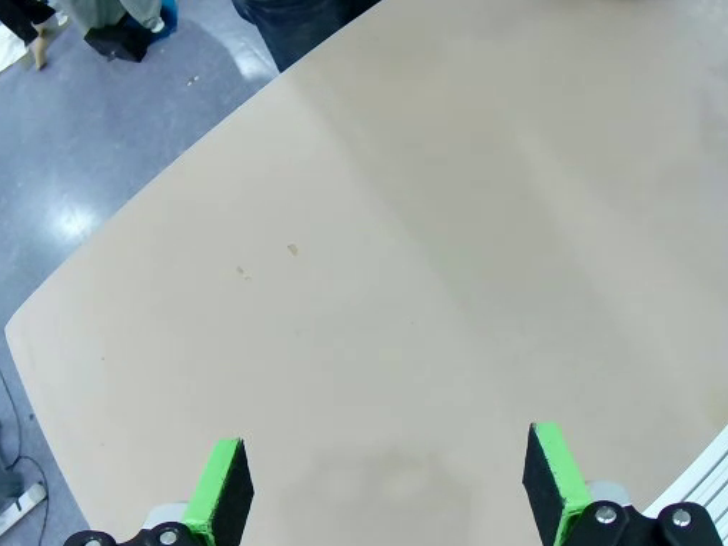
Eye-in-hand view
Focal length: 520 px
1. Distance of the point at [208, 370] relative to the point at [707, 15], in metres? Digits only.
0.708
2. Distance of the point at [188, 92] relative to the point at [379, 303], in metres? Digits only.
1.534
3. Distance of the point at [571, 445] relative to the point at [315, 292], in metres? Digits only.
0.272
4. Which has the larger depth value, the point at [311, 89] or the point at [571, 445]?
point at [311, 89]
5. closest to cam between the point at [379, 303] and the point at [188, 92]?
point at [379, 303]
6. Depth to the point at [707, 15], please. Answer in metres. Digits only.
0.477
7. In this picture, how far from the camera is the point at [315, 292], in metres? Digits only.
0.485
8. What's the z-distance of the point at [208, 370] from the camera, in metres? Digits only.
0.486
